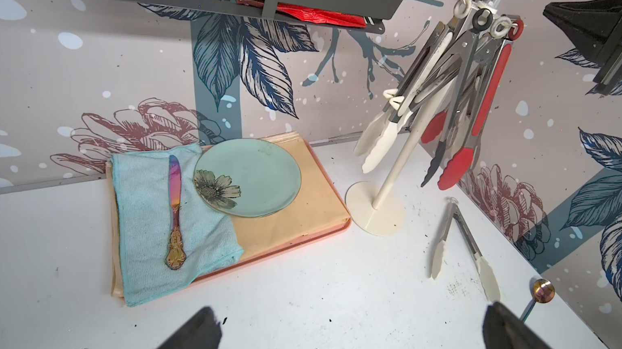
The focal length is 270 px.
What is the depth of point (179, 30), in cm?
44.6
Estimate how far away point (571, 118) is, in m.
0.600
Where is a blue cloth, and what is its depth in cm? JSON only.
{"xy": [141, 169], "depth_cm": 47.6}
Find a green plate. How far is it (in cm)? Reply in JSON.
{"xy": [247, 172], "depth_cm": 55.5}
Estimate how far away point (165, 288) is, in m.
0.367
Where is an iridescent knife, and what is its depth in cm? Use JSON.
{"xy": [176, 256], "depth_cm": 40.5}
